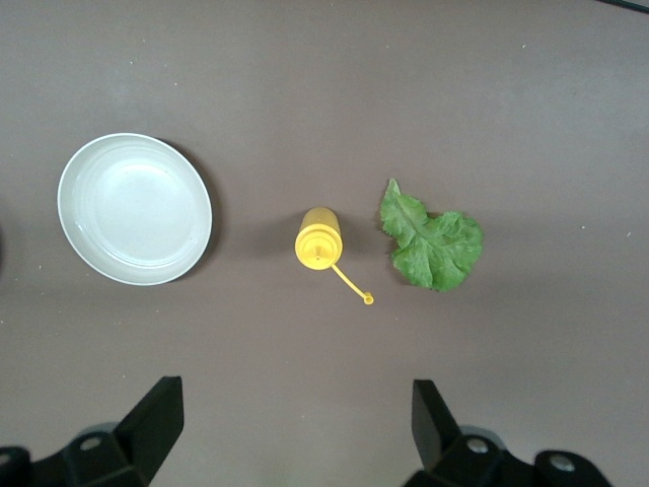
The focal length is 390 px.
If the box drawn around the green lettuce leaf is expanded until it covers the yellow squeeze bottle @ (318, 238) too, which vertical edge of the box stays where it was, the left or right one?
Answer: Right.
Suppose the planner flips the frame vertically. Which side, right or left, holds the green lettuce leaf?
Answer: Right.
